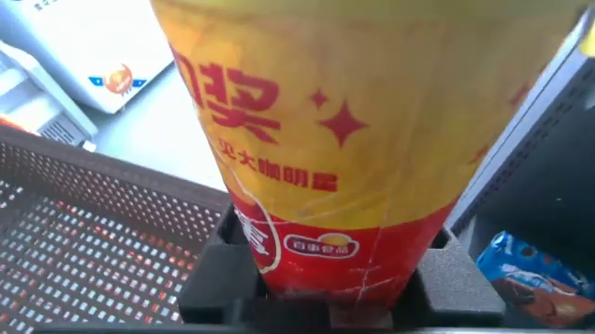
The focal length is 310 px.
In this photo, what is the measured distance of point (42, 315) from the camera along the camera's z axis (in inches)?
11.24

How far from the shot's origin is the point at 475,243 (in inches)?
22.72

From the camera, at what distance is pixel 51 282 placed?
0.987 feet

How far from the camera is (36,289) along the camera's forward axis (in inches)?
11.72

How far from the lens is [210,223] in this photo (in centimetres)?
27.3
